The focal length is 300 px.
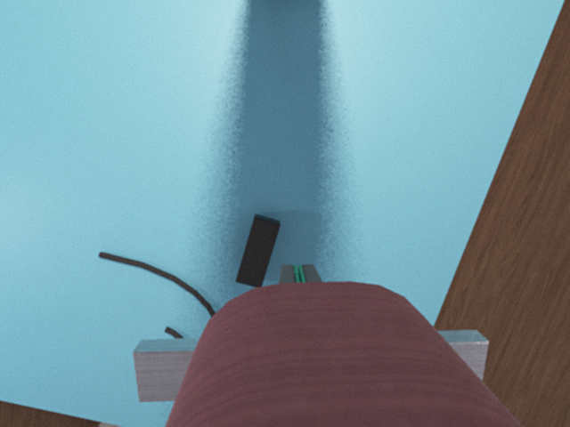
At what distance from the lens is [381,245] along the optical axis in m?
0.38

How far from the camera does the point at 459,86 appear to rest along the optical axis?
358 millimetres

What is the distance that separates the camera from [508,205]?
1.33m

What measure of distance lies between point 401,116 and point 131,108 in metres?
0.32

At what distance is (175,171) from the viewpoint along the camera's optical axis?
1.172 feet

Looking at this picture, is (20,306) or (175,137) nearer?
(175,137)

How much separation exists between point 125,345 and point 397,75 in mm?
482

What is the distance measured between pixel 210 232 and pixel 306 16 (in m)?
0.28

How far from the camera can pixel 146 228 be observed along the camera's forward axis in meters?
0.37

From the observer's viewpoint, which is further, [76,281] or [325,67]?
[76,281]

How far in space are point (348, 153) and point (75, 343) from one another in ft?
1.40

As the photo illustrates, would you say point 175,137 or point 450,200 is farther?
point 450,200

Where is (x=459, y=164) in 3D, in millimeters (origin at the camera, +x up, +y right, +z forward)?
(62, 218, 373)

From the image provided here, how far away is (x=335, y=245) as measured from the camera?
0.38 meters

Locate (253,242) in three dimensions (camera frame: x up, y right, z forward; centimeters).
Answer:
(-3.4, -3.7, 34.6)

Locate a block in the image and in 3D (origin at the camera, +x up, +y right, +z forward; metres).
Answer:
(258, 251), at (-0.044, -0.031, 0.348)

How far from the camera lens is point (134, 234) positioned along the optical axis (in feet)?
1.20

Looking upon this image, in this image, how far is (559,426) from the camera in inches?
60.32
